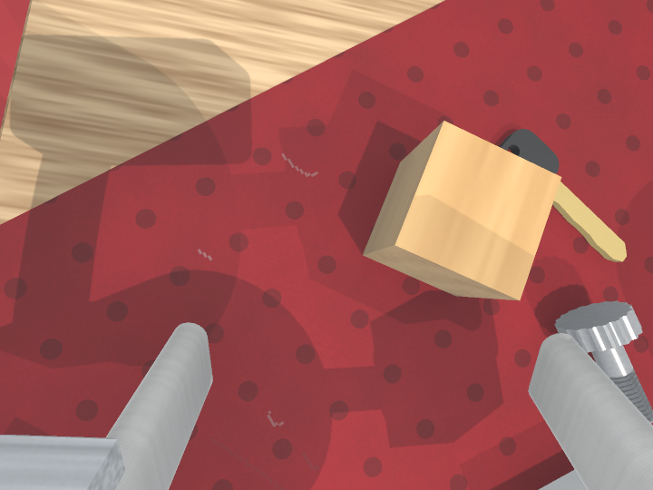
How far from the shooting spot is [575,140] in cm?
12.5

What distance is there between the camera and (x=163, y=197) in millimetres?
106

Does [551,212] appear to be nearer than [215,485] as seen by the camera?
No

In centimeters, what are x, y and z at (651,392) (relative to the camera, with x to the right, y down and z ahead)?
(10.0, 4.6, 12.0)

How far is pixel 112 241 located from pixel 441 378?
98mm

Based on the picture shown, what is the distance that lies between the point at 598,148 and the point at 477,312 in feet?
0.223

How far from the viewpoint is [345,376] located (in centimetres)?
10.8

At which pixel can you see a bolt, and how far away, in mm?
(606,336), 100 mm

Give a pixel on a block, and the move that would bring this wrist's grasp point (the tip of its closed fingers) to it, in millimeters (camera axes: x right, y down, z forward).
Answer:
(463, 216), offset (19, -34, -10)

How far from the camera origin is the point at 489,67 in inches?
4.85

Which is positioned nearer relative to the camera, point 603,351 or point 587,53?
point 603,351

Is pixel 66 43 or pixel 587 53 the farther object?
pixel 587 53

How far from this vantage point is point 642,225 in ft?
0.411

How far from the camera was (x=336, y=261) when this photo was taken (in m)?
0.111

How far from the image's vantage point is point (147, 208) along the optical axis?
105 mm

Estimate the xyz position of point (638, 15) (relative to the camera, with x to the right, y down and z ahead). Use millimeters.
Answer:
(107, -78, 133)

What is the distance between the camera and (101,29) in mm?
109

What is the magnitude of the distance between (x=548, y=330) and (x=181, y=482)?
0.111 metres

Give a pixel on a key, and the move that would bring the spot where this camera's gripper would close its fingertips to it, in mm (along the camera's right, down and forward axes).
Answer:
[566, 198], offset (63, -42, 24)
